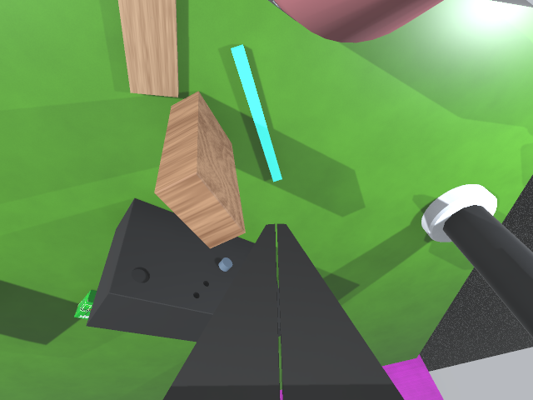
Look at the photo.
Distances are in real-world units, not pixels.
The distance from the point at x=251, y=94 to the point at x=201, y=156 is 97 mm.
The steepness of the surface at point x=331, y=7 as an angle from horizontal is 65 degrees.
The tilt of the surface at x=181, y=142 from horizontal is 90 degrees.
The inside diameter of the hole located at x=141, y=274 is 15 mm.
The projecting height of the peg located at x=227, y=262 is 8 mm.
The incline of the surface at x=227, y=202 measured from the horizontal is 90 degrees.
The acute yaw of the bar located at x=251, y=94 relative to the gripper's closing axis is 78 degrees.
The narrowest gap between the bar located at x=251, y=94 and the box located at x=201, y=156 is 26 mm.
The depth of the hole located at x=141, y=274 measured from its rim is 3 mm.
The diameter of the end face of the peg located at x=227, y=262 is 12 mm.
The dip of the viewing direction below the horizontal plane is 48 degrees.
